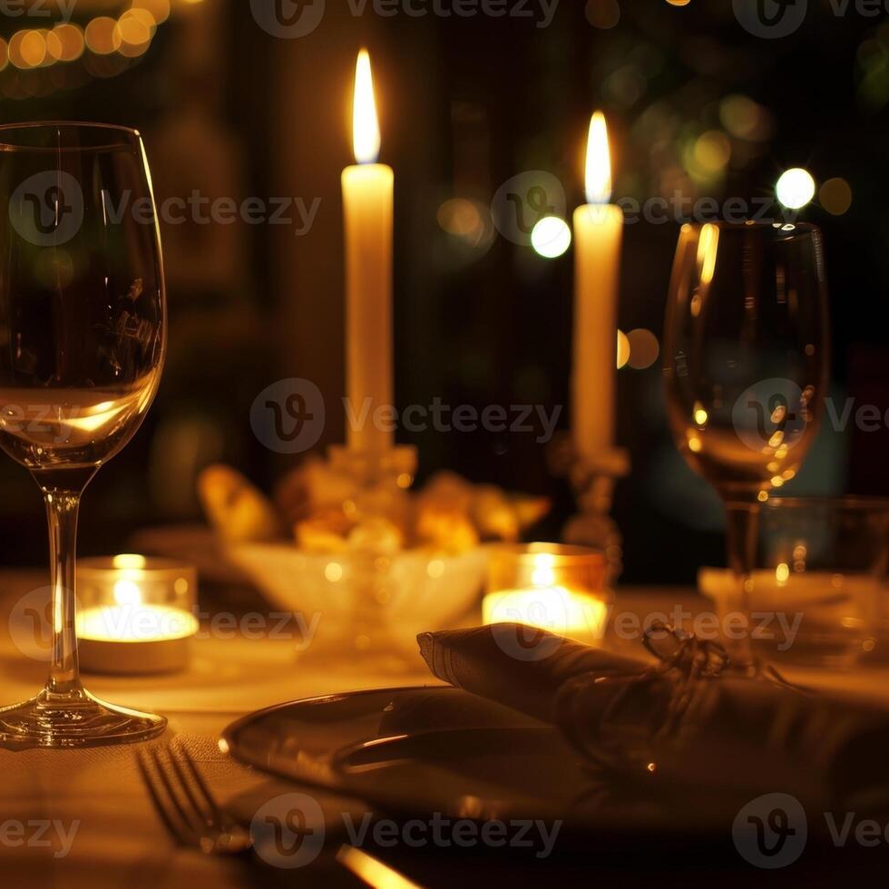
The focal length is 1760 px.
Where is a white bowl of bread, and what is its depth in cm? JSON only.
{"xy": [366, 550], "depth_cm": 83.2}
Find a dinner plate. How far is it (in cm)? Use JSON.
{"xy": [453, 762], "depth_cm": 58.7}
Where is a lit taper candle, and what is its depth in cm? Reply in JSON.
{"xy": [369, 275], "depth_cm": 84.2}
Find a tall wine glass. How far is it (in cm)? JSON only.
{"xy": [61, 361], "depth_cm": 66.8}
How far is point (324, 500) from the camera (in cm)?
89.1
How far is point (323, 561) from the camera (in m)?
0.85
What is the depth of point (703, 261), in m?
0.77
